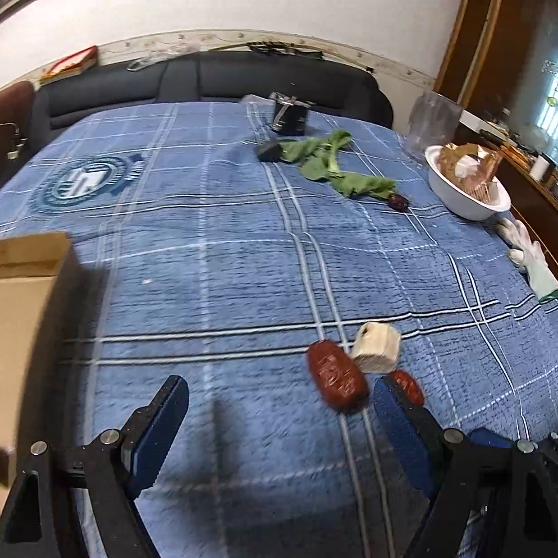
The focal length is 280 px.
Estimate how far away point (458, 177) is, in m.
0.30
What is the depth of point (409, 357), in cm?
17.5
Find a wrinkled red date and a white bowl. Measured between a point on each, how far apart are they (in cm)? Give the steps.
Wrinkled red date: pixel (341, 383), depth ≈ 13.4 cm
White bowl: pixel (457, 200), depth ≈ 29.5 cm
Gap across the image ≈ 26.8 cm
Depth gap = 29.5 − 13.4 = 16.1 cm
Distance = √(gap across the image² + depth gap²) = √(26.8² + 16.1²) = 31.3 cm
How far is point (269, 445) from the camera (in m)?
0.13
